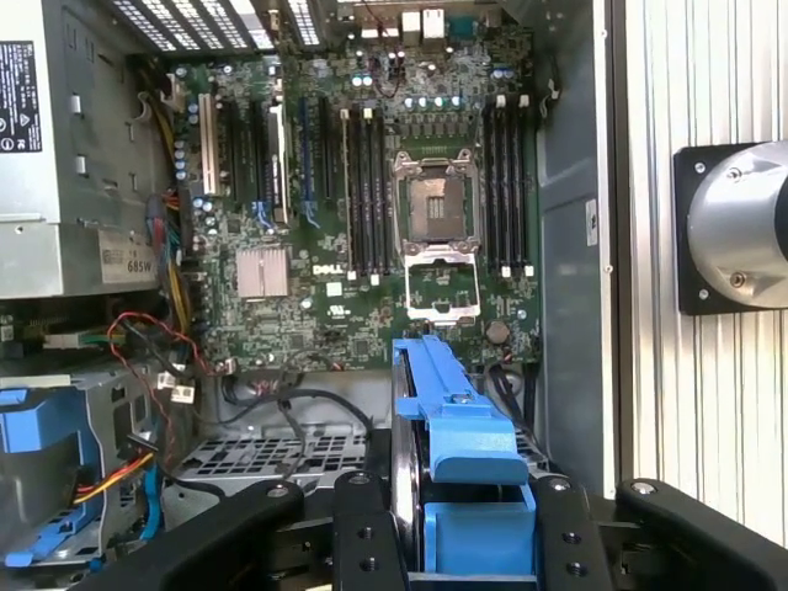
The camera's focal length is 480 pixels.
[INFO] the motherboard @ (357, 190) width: 31.6 centimetres
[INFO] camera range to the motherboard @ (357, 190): 43.0 centimetres
